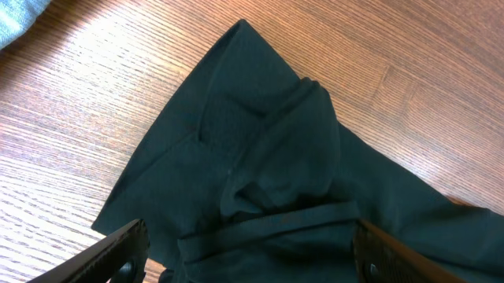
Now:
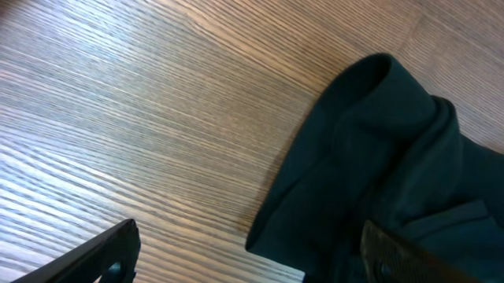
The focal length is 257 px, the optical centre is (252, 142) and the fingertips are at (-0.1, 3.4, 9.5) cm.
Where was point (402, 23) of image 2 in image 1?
[373, 73]
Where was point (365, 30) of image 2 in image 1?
[340, 80]
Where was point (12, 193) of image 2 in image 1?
[9, 241]
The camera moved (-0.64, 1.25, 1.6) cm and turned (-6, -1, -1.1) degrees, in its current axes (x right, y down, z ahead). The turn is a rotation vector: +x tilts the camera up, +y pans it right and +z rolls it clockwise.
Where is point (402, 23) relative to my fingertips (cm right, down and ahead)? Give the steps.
Match in image 1: (373, 73)
Lens distortion: small
Corrected for the turn = (373, 73) rotated by (6, 1, 1.1) degrees = (384, 45)
Shift in y = 45 − 23 = 22 px
Pixels from centre = 45 − 142 = -97 px
Depth = (focal length × move down − pixels from centre × move ahead) / shift = (257 × 1.25 − (-97) × 1.6) / 22 = (321.25 − (-155.2)) / 22 = 476.45 / 22 = 21.7 cm
Right of the camera ≈ 12.9 cm
Down from the camera ≈ -10.2 cm
From the fingertips = (right, down, depth) − fingertips = (12.9, -10.2, 21.7) − (-0.1, 3.4, 9.5) = (13.0, -13.6, 12.2) cm
Between the fingers? no
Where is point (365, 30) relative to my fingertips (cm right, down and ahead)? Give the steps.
Match in image 1: (340, 80)
Lens distortion: small
Corrected for the turn = (340, 80) rotated by (6, 1, 1.1) degrees = (349, 52)
Shift in y = 52 − 30 = 22 px
Pixels from centre = 52 − 142 = -90 px
Depth = (focal length × move down − pixels from centre × move ahead) / shift = (257 × 1.25 − (-90) × 1.6) / 22 = (321.25 − (-144)) / 22 = 465.25 / 22 = 21.1 cm
Right of the camera ≈ 9.4 cm
Down from the camera ≈ -9.3 cm
From the fingertips = (right, down, depth) − fingertips = (9.4, -9.3, 21.1) − (-0.1, 3.4, 9.5) = (9.5, -12.7, 11.6) cm
Between the fingers? no
